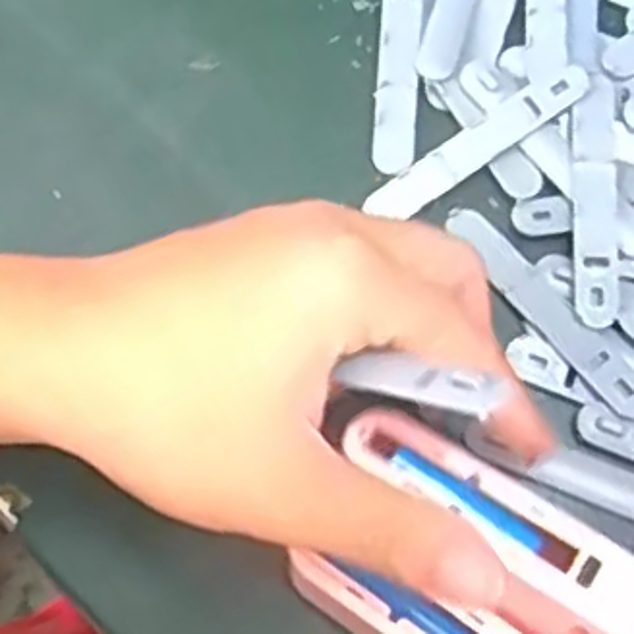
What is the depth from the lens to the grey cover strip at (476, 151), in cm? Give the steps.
Opposite edges: (376, 215), (585, 71)
True span parallel to the image plane ~ 9.2 cm
Span in pixels = sqrt((585 - 376)**2 + (215 - 71)**2) = 254 px
Focal length ~ 1080 px
Distance from the camera = focal length * true span / span in pixels = 1080 * 9.2 / 254 = 39.1 cm
